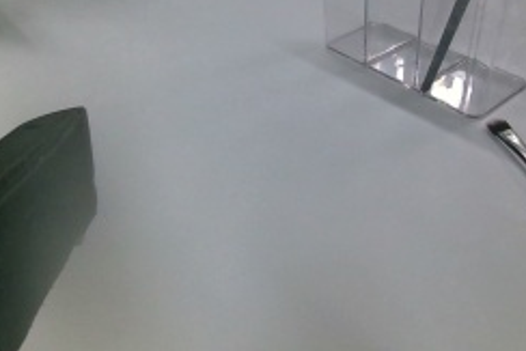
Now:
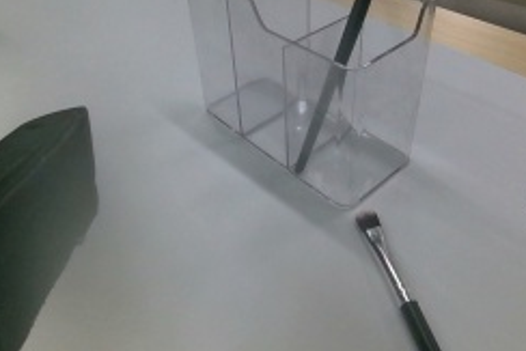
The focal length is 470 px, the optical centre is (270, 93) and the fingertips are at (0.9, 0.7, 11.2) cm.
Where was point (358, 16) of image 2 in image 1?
out of view
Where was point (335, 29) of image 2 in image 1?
out of view
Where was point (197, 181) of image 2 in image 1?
[326, 99]
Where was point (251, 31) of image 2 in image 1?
out of view
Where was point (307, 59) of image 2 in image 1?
out of view
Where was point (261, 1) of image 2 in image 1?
out of view
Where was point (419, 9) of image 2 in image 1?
out of view
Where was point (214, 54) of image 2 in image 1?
out of view
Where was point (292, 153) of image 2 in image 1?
[419, 73]
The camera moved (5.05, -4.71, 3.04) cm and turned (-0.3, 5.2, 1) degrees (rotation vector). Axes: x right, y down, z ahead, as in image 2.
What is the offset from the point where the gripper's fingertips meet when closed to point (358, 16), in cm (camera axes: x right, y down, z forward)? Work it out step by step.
Same point in image 1: out of view, so can't triangulate
Depth by eye ≈ 23.3 cm
Right of the camera = (x - centre x) · depth / focal length = (358 - 270) · 23.3 / 470 = 4.4 cm
Down from the camera = (y - centre y) · depth / focal length = (16 - 93) · 23.3 / 470 = -3.8 cm
From the fingertips = (right, down, depth) - fingertips = (4.4, -3.8, 23.3) - (0.9, 0.7, 11.2) = (3.5, -4.5, 12.1) cm
Between the fingers? no
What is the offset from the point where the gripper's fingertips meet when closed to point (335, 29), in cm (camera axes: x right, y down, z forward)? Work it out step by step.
Same point in image 1: out of view, so can't triangulate
Depth by eye ≈ 23.5 cm
Right of the camera = (x - centre x) · depth / focal length = (335 - 270) · 23.5 / 470 = 3.2 cm
Down from the camera = (y - centre y) · depth / focal length = (29 - 93) · 23.5 / 470 = -3.2 cm
From the fingertips = (right, down, depth) - fingertips = (3.2, -3.2, 23.5) - (0.9, 0.7, 11.2) = (2.3, -3.9, 12.3) cm
Between the fingers? no
